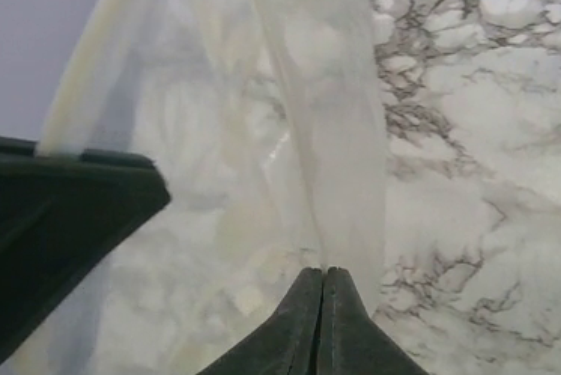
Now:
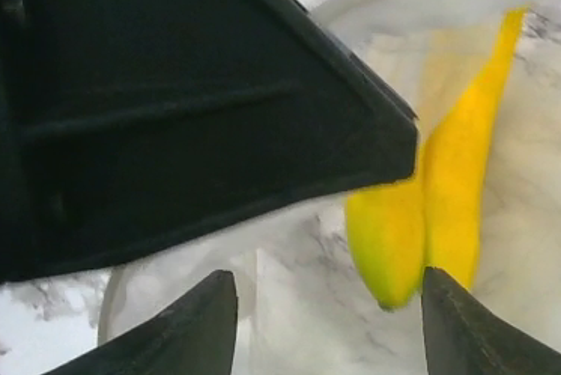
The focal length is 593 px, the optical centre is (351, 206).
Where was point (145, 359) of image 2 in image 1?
on the gripper
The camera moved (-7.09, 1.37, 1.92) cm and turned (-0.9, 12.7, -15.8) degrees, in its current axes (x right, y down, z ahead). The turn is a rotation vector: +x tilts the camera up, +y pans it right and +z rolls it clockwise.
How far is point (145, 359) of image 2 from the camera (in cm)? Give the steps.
Match in image 1: it moves with the camera, so can't triangulate
Depth ≈ 8.9 cm
